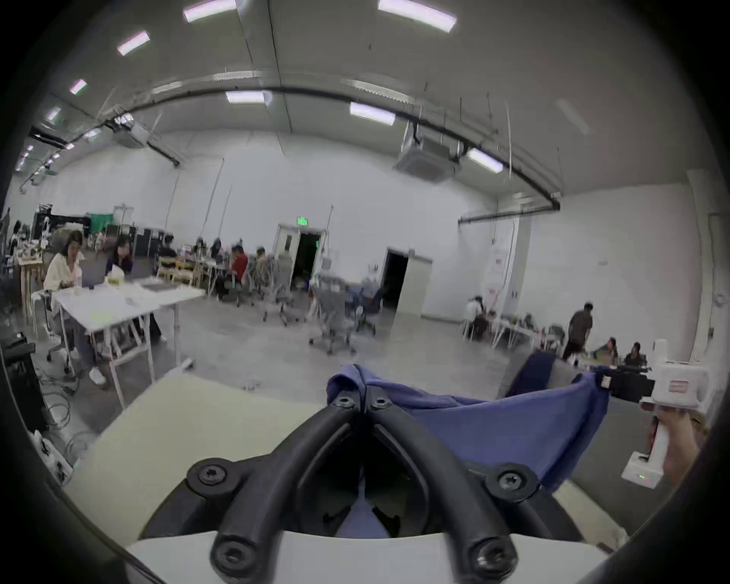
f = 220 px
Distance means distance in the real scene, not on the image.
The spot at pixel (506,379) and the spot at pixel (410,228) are 648.2 centimeters apart.
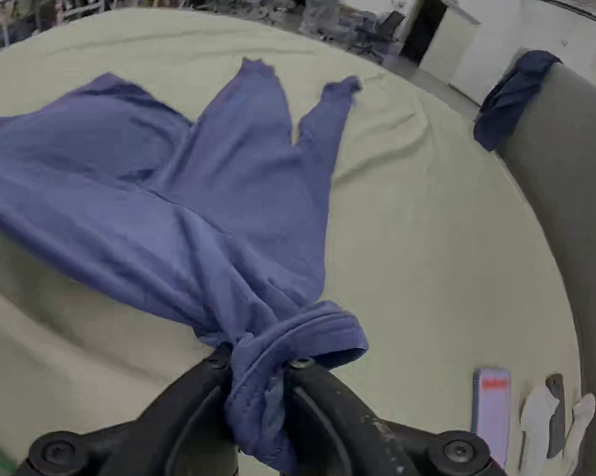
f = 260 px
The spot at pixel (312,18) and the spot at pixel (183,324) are 308.5 centimeters apart.
